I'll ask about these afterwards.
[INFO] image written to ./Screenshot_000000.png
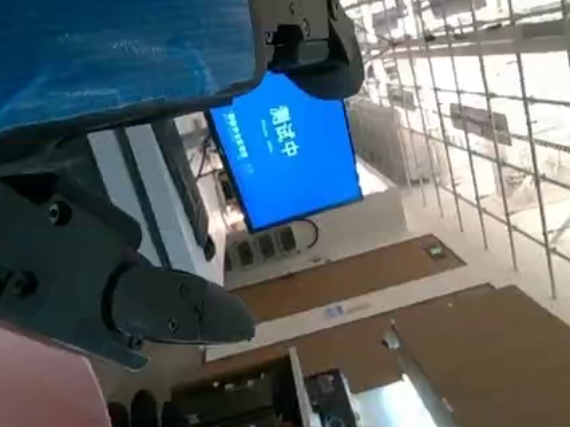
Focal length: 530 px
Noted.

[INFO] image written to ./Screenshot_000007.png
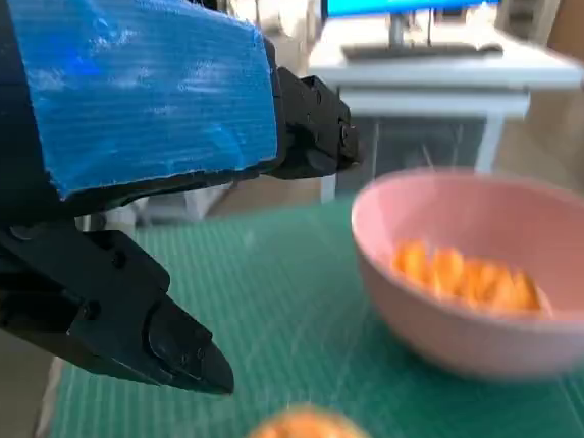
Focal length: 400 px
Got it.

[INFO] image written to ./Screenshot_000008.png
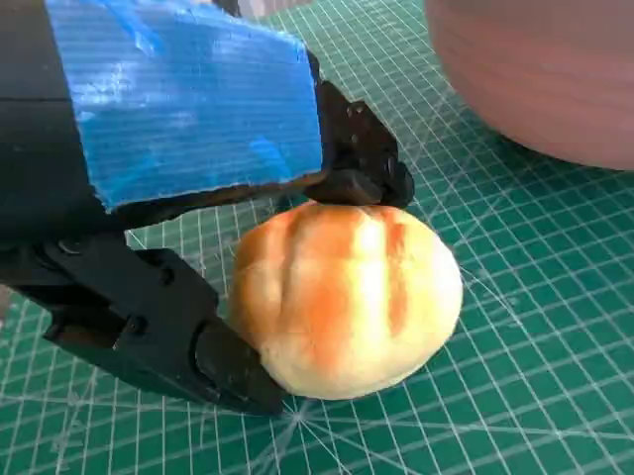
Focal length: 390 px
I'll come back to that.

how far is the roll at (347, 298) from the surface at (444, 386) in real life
0.06m
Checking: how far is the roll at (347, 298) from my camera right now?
0.10m
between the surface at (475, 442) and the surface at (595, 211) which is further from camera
the surface at (595, 211)
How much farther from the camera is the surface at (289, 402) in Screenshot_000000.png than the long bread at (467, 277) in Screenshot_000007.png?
2.87m
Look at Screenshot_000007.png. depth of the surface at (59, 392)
0.27m
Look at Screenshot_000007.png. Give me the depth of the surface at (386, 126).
1.20m
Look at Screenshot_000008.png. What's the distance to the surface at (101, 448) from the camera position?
0.13m
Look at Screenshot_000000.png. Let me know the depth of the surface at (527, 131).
3.83m
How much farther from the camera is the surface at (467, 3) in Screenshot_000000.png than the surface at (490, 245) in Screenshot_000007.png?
3.72m
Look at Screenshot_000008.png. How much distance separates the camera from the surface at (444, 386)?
0.13m
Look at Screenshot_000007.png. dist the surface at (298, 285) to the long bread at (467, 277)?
0.15m
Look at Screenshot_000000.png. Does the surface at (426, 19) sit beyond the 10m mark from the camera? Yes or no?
no
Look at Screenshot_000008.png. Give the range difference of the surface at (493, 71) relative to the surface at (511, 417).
0.02m
